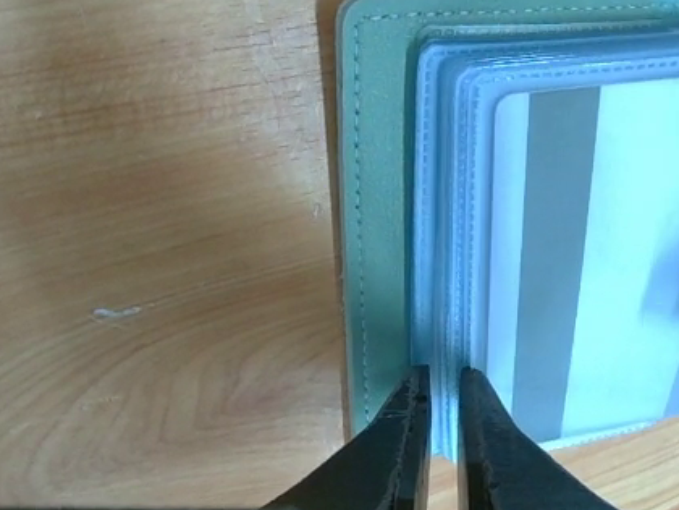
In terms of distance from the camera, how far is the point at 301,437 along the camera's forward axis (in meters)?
0.151

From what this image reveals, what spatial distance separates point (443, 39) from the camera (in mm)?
119

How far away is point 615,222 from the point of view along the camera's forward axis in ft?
0.420

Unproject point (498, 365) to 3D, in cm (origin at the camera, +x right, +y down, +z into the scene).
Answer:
(3.3, 2.3, 14.0)

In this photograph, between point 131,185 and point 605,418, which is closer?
point 131,185

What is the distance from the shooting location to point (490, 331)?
0.136 metres

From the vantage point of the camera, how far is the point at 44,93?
108 mm

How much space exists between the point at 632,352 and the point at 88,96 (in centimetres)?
11.4

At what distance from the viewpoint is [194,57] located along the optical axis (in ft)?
0.368

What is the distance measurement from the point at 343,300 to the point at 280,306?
0.040 ft

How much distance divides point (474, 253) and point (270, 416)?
0.054m

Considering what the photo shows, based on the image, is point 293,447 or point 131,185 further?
point 293,447

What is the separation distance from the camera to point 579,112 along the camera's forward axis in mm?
117

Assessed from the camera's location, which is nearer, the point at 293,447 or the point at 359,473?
the point at 359,473

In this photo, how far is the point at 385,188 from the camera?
0.128 meters

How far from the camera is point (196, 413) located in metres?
0.139

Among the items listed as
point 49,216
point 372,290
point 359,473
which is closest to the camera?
point 359,473

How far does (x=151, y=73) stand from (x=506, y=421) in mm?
76

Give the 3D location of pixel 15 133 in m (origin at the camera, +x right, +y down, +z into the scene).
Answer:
(-0.045, -0.017, 0.109)

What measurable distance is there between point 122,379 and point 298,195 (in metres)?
0.045

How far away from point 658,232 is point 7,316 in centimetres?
11.6

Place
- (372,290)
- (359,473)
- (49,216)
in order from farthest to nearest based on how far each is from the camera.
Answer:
(372,290)
(49,216)
(359,473)

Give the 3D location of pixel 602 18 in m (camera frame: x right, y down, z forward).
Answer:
(0.048, -0.043, 0.125)
